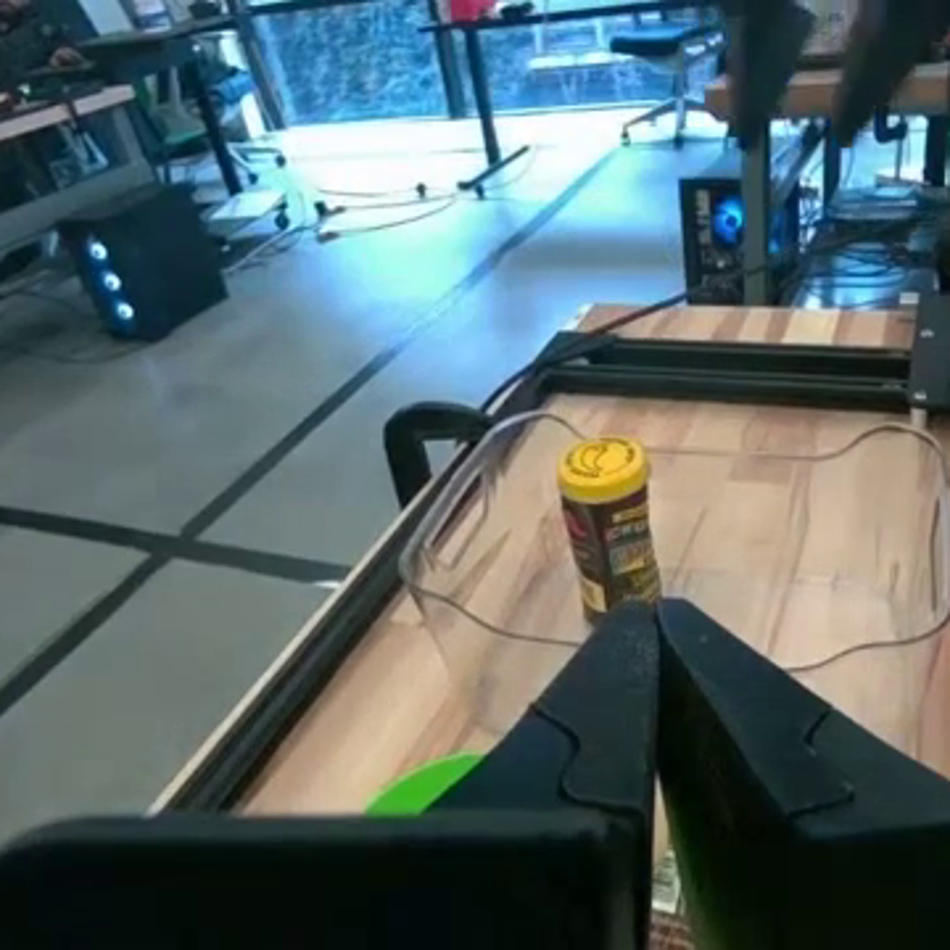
Measured from the camera, the yellow-lidded spice jar is 453mm away.
